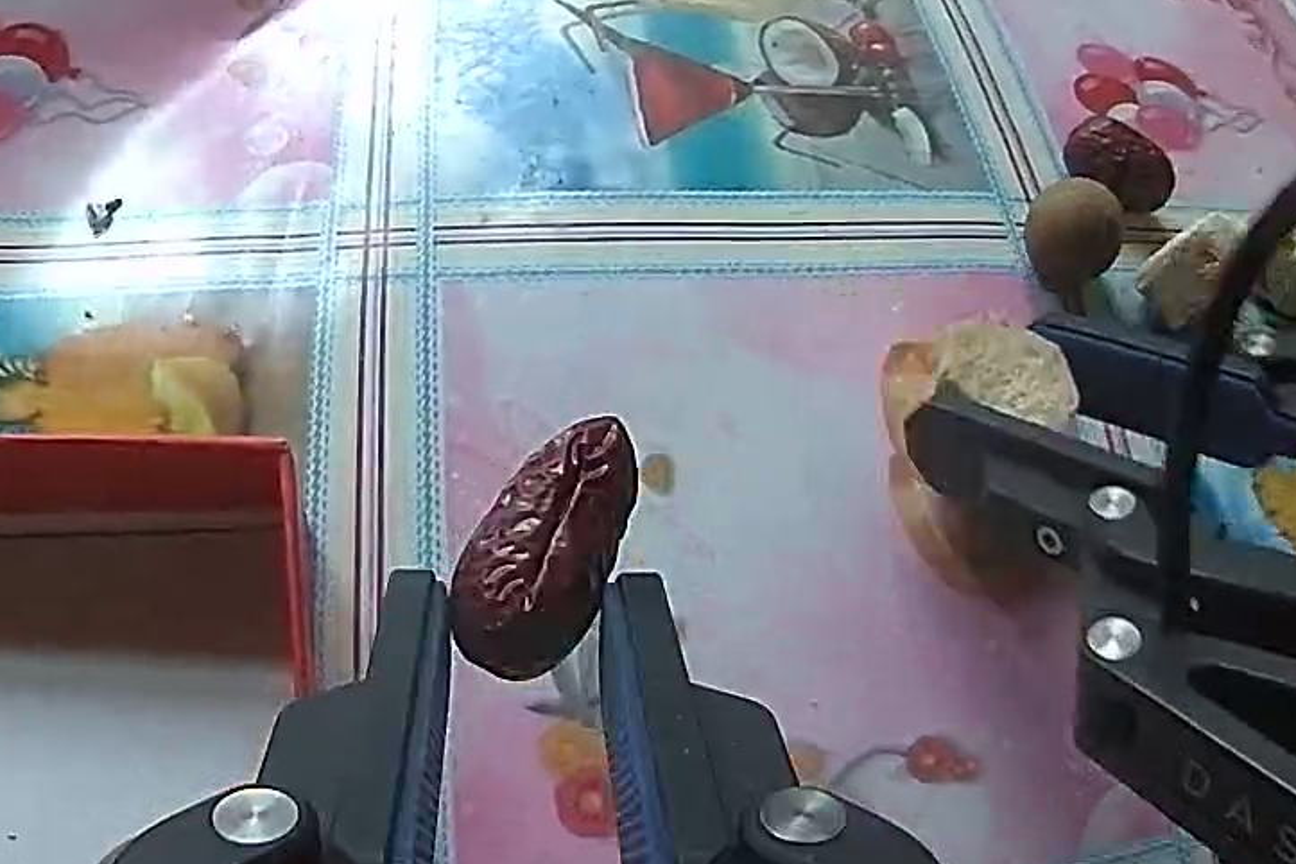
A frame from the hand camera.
Question: What is the true length of the wrinkled dark red date at column 535, row 565, not its size in pixels?
Answer: 3.2 centimeters

Question: how wide the wrinkled dark red date at column 535, row 565 is?
Answer: 1.5 centimeters

Question: distance from camera to the wrinkled dark red date at column 535, row 565?
Answer: 12.0 centimeters

